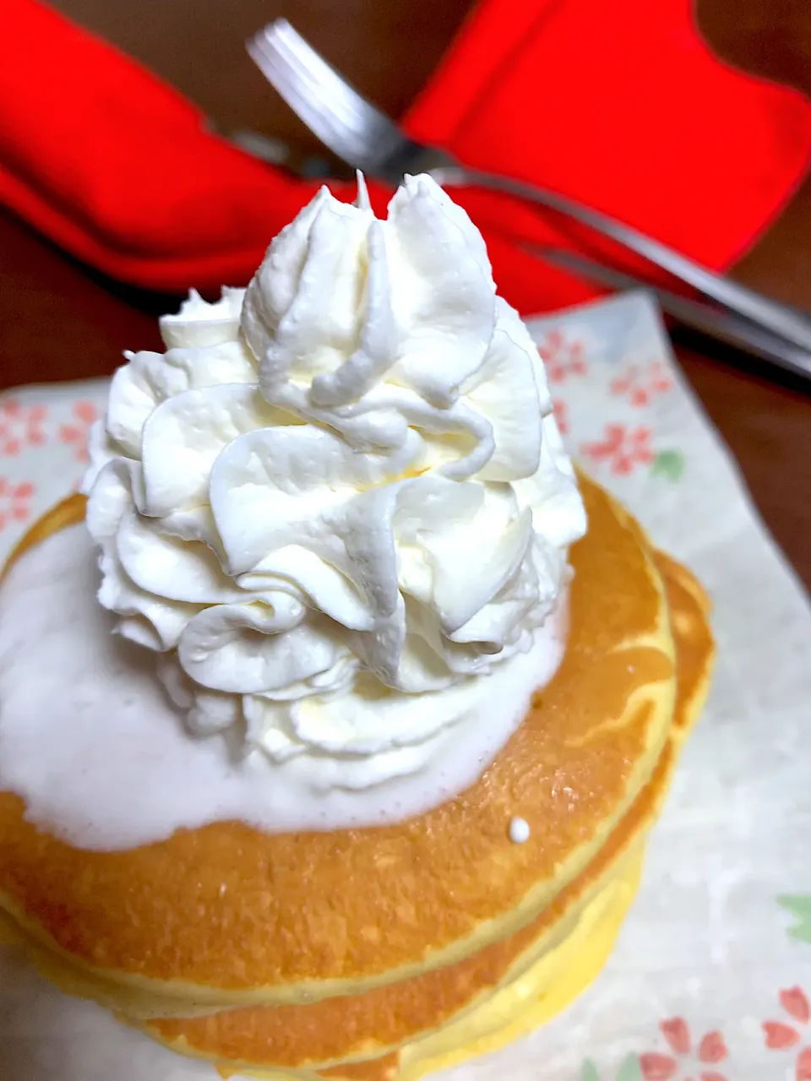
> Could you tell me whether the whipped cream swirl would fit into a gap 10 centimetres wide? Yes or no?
yes
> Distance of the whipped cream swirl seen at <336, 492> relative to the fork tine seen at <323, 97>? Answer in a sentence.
It's about 15.3 centimetres.
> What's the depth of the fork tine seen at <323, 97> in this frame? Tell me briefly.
Roughly 30.2 centimetres from the viewpoint.
